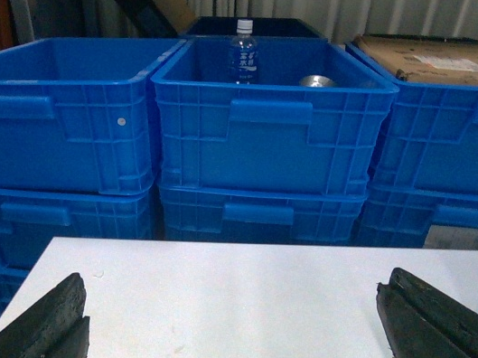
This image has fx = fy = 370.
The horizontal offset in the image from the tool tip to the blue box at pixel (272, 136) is 3.3 in right.
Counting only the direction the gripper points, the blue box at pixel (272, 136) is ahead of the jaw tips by 15.3 in.
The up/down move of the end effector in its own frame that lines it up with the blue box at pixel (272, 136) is 4.4 in down.
